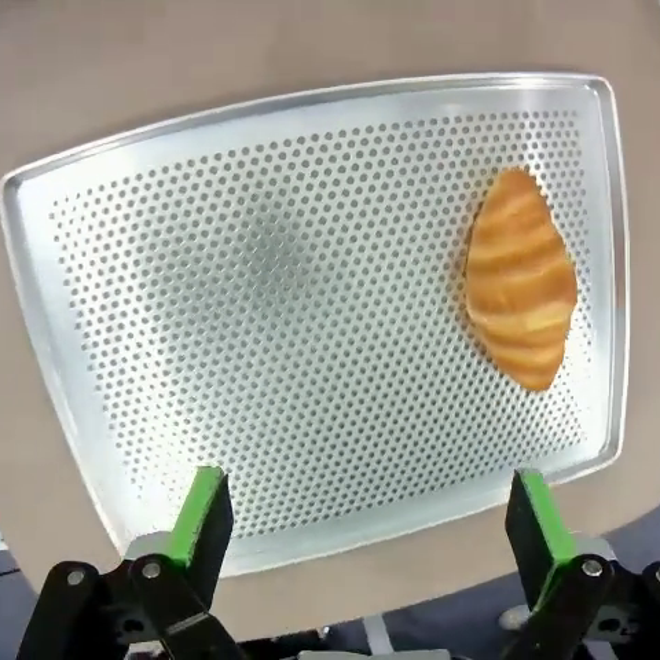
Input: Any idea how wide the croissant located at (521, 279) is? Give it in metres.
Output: That'd be about 0.071 metres.
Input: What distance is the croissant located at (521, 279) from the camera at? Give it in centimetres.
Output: The camera is 27.9 centimetres from the croissant located at (521, 279).
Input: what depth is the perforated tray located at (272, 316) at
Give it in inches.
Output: Around 11.8 inches.
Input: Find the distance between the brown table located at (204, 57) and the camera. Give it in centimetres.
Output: It's roughly 24.8 centimetres from the lens.
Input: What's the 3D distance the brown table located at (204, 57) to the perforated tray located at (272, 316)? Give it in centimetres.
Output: Just about 16.4 centimetres.
